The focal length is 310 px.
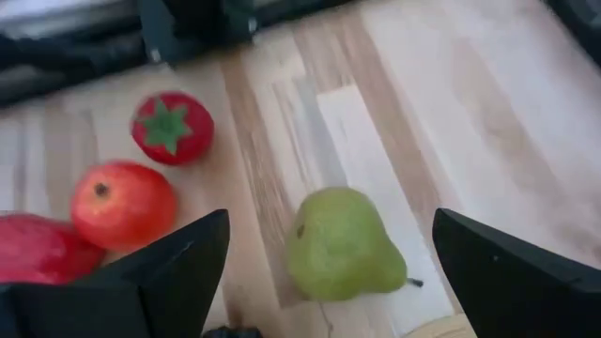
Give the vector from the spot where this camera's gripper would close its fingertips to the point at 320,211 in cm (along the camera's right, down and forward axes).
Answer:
(0.1, 0.9, 9.8)

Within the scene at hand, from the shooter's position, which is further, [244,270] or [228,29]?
[228,29]

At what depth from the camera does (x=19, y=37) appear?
1.005ft

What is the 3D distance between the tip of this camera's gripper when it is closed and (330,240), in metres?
0.091

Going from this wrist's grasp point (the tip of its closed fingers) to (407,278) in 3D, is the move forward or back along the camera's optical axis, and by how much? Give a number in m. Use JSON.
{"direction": "forward", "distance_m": 0.126}

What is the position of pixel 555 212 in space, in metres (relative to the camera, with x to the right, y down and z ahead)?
(0.209, 0.034, 0.249)

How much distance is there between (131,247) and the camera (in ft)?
0.804

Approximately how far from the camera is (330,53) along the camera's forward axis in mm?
325

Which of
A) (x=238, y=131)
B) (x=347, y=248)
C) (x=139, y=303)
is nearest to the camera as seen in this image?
(x=139, y=303)

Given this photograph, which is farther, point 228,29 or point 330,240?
point 228,29

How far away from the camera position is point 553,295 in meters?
0.060

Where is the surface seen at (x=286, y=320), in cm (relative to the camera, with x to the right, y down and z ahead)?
(-1.3, 11.8, 23.9)

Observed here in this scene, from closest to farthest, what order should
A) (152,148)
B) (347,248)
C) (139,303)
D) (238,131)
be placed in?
(139,303) < (347,248) < (152,148) < (238,131)

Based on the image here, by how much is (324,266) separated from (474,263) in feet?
0.400

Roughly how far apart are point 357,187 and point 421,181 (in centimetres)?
5.6

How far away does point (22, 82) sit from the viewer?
0.337 m

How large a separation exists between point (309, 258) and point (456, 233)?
0.403 feet

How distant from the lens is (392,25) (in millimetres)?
331

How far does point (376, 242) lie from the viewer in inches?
7.99

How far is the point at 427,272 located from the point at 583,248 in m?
0.124

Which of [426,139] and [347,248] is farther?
[426,139]

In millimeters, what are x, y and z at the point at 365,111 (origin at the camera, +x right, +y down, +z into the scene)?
(61, -59, 297)

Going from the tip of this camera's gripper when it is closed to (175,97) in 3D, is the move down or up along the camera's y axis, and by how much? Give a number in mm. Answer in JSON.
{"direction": "up", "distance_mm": 83}

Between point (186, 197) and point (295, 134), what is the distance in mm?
118

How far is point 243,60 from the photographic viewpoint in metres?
0.331

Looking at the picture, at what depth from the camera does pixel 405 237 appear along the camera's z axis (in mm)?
253

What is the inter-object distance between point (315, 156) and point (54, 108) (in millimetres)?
293
